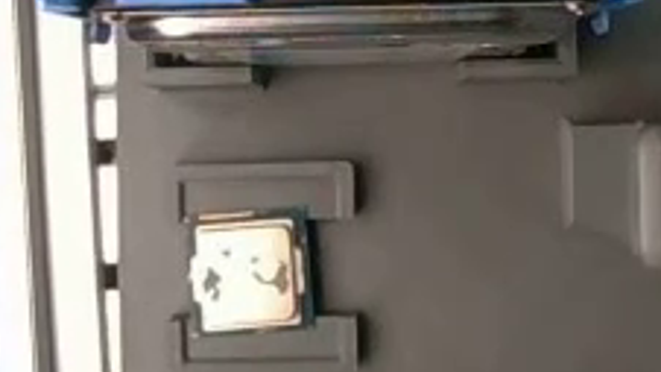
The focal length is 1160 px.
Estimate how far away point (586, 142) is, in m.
0.35
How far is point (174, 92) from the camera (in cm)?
36.6
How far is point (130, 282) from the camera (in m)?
0.37
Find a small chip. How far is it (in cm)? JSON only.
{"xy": [247, 256], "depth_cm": 35.4}
